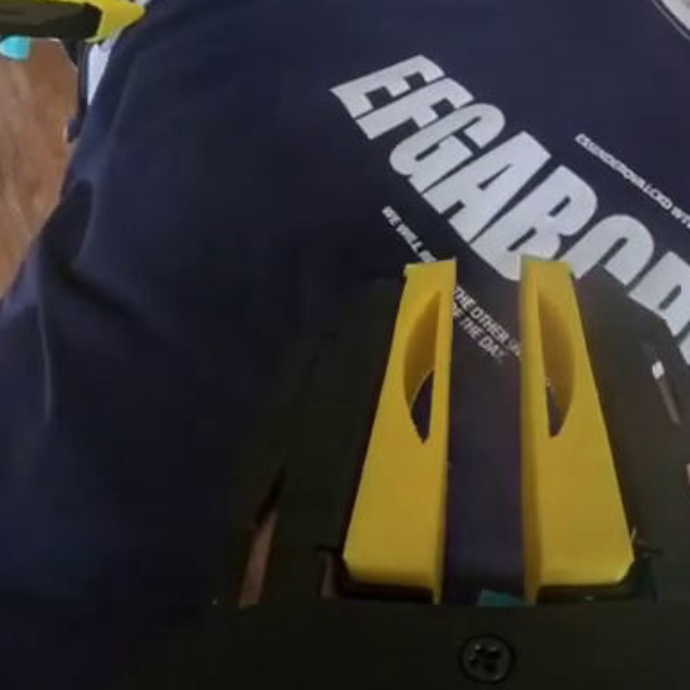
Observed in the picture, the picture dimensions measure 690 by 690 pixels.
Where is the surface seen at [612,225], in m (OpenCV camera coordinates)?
(0.124, -0.055, 0.202)

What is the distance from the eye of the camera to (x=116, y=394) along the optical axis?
23.1 centimetres

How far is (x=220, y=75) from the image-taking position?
255 millimetres

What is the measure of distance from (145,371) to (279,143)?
0.425 ft

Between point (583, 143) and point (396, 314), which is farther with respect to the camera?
point (583, 143)

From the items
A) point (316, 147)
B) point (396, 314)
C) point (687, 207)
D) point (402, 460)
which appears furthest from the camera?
point (316, 147)

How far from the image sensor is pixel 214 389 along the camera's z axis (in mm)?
224

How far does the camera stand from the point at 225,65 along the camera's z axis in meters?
0.254

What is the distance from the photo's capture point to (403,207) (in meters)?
0.231

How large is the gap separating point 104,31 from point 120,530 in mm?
276

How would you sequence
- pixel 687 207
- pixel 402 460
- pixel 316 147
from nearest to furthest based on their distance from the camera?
pixel 402 460
pixel 687 207
pixel 316 147

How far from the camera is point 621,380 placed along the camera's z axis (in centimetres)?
7.7

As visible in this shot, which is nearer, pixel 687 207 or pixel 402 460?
pixel 402 460

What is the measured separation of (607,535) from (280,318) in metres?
0.183

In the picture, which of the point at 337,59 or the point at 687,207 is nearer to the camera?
the point at 687,207

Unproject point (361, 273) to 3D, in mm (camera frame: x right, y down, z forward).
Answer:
(7, -32, 226)

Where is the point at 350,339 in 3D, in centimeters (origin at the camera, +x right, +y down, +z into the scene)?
(0.1, -0.1, 9.6)

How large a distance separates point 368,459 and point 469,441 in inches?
5.12

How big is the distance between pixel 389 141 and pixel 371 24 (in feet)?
0.266

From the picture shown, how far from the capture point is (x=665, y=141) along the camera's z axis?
8.00 inches

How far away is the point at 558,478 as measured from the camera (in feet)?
0.223

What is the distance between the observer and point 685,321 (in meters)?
0.181

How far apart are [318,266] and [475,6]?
7.26 inches
